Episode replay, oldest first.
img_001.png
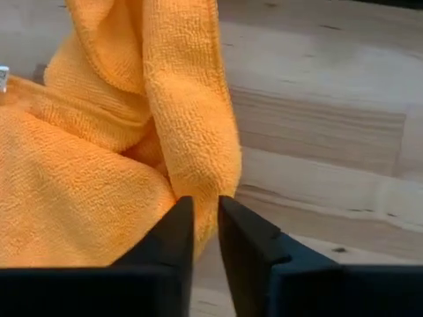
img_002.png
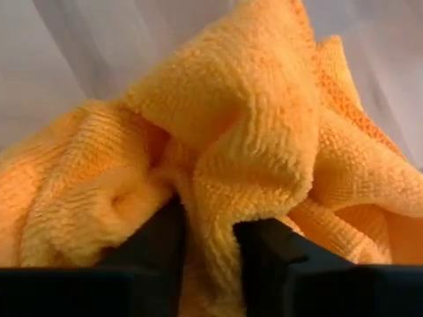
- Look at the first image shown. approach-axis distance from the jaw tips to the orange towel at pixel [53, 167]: 0.04 metres
